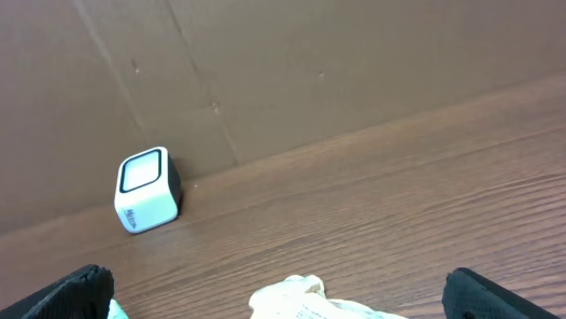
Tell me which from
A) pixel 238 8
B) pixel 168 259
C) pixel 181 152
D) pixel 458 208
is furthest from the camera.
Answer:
pixel 181 152

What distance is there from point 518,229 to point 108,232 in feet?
1.919

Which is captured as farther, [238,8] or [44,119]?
[44,119]

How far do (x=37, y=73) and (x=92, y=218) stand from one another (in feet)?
0.917

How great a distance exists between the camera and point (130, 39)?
0.572 meters

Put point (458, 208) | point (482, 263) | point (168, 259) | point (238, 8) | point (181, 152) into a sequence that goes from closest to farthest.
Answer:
point (482, 263)
point (458, 208)
point (168, 259)
point (238, 8)
point (181, 152)

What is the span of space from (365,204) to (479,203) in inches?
4.82

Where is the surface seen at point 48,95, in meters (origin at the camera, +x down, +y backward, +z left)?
(-0.116, -0.624, 0.425)

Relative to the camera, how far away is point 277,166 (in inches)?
23.69

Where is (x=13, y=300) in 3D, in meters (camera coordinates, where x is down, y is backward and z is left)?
(0.203, -0.498, 0.390)

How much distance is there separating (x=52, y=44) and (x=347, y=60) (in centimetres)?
49.8

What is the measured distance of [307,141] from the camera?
2.096 ft

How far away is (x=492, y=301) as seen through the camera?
0.245ft

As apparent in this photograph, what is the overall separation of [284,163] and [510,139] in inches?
13.04

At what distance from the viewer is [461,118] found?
0.539 meters

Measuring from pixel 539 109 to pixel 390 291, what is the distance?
37.1cm

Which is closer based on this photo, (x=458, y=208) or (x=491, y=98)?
(x=458, y=208)

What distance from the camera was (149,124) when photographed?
0.639m

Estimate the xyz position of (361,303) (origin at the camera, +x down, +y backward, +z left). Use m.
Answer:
(0.125, -0.305, -0.068)

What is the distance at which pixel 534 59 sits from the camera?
559mm

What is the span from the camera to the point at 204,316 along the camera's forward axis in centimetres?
35.2

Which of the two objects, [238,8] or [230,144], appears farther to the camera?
[230,144]

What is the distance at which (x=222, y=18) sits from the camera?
552 mm
